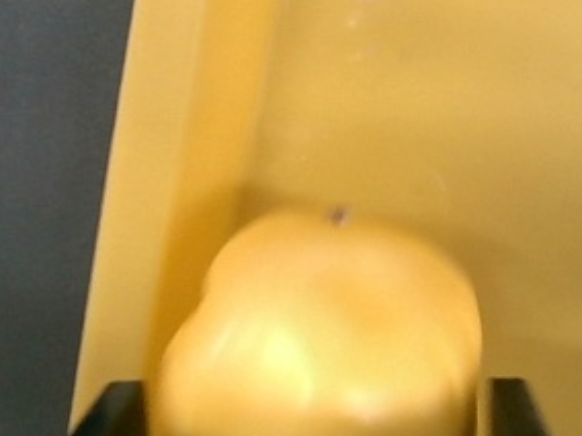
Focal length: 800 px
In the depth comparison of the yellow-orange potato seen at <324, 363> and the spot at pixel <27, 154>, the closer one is the yellow-orange potato seen at <324, 363>.
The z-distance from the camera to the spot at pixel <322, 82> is 18.2 centimetres.
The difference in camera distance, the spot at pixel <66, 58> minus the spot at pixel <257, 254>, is 3.3 centimetres.
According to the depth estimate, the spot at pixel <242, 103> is 17.8 centimetres from the camera.
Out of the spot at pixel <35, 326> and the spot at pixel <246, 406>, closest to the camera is the spot at pixel <246, 406>.
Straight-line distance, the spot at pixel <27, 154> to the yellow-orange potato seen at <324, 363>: 9.9 centimetres.
